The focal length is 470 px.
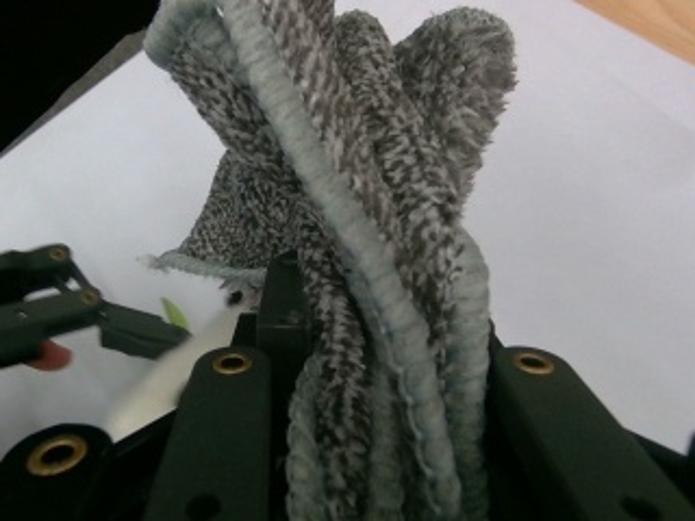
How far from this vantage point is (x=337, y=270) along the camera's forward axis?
0.09 metres

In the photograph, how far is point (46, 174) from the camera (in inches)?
12.77

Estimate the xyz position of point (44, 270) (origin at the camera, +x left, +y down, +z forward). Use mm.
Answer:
(118, 4, 175)

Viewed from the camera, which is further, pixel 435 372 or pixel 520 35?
pixel 520 35

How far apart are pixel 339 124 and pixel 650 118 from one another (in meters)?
0.25

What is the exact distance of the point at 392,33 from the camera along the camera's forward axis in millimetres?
318

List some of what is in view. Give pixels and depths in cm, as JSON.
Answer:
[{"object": "bunched grey knitted cloth", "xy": [368, 250], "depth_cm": 7.8}]

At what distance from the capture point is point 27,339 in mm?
164

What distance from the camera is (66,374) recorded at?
0.27 m

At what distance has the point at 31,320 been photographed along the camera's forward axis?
0.16 meters

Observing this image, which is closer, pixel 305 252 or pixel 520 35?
pixel 305 252

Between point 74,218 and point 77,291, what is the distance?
157mm

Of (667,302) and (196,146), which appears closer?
(667,302)

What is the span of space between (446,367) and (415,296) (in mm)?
12

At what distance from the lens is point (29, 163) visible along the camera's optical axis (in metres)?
0.33

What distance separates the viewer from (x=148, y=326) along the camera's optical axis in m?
0.18

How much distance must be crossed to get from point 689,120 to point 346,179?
0.26 metres

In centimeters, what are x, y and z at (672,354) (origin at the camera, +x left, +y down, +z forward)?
(-14.3, 4.2, 21.8)
